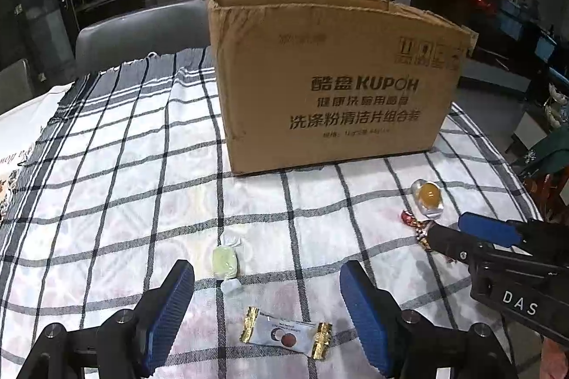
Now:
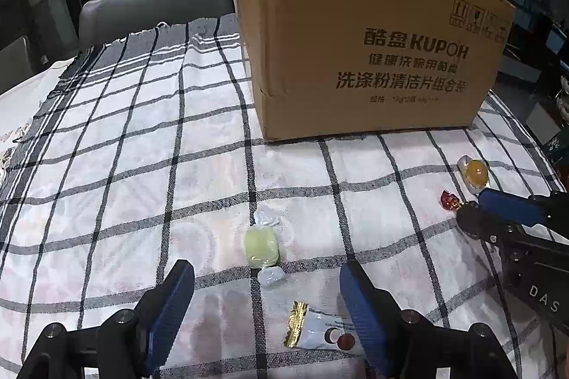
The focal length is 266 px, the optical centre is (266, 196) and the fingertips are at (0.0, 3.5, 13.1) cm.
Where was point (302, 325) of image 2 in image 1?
[254, 325]
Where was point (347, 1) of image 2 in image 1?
[292, 57]
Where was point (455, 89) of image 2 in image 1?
[408, 119]
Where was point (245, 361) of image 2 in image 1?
[209, 352]
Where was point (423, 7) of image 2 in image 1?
[367, 51]
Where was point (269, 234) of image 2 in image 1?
[230, 253]
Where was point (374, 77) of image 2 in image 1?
[324, 117]
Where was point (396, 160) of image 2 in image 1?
[349, 188]
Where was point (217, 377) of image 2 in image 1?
[188, 365]
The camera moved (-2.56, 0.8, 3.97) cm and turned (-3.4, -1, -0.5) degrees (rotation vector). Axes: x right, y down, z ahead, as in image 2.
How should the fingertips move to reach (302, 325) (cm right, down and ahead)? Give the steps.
In image 1: (254, 325)
Lens distortion: too large to triangulate
Depth by eye ≈ 12.9 cm
Right of the camera ≈ 1.9 cm
Down from the camera ≈ 6.8 cm
From the fingertips = (right, down, depth) - fingertips = (1.9, 6.8, 12.9) - (0.0, 3.5, 13.1) = (1.9, 3.3, -0.2) cm
Would the fingertips close on that exact spot? no
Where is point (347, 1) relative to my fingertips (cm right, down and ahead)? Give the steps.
In image 1: (292, 57)
Lens distortion: too large to triangulate
Depth by eye ≈ 11.9 cm
Right of the camera ≈ 4.7 cm
Down from the camera ≈ -11.4 cm
From the fingertips = (right, down, depth) - fingertips = (4.7, -11.4, 11.9) - (0.0, 3.5, 13.1) = (4.7, -14.9, -1.2) cm
Would the fingertips close on that exact spot? no
